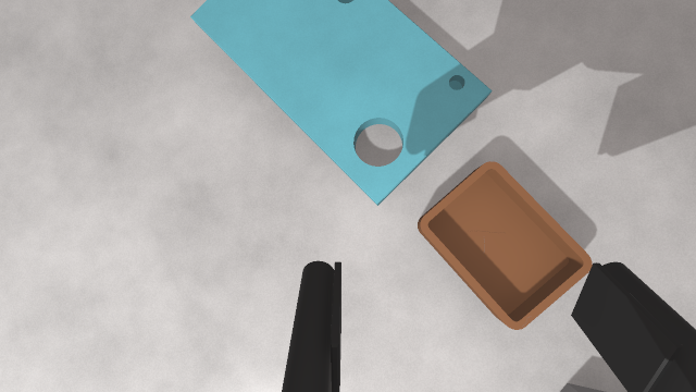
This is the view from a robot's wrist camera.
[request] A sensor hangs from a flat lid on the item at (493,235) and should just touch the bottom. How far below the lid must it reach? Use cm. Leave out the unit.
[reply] 1.3
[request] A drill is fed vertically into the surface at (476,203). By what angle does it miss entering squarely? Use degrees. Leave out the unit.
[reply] 0
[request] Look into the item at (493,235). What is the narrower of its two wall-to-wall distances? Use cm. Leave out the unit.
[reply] 4.3
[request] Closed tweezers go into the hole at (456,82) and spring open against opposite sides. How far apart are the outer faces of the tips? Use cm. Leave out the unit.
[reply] 0.8
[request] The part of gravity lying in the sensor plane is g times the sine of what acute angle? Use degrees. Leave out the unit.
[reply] 8
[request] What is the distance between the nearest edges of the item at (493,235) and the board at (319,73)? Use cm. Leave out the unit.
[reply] 2.0
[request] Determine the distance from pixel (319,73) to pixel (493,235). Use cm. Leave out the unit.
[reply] 12.6
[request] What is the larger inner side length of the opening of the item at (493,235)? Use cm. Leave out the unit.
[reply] 6.1
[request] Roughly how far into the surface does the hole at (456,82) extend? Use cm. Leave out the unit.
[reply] 0.7
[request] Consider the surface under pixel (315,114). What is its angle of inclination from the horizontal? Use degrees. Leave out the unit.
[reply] 0
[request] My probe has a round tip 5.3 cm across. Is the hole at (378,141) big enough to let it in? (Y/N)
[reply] N
